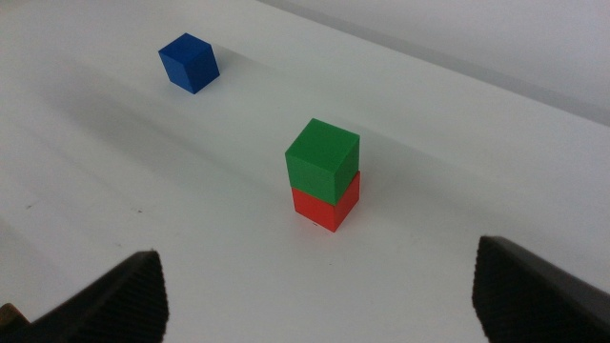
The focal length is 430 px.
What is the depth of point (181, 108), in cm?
58.9
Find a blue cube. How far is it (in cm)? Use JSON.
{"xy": [187, 55], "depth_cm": 56.1}
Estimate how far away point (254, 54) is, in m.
0.646
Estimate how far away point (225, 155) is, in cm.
53.1
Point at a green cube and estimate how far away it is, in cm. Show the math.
Location: (322, 153)
Opposite edges: (307, 192), (337, 127)
Apparent size = sqrt((337 - 307)^2 + (192 - 127)^2) = 72 px
True size: about 7.0 cm
Distance from the camera = focal length * true size / apparent size = 430 * 7.0 / 72 = 41.8 cm
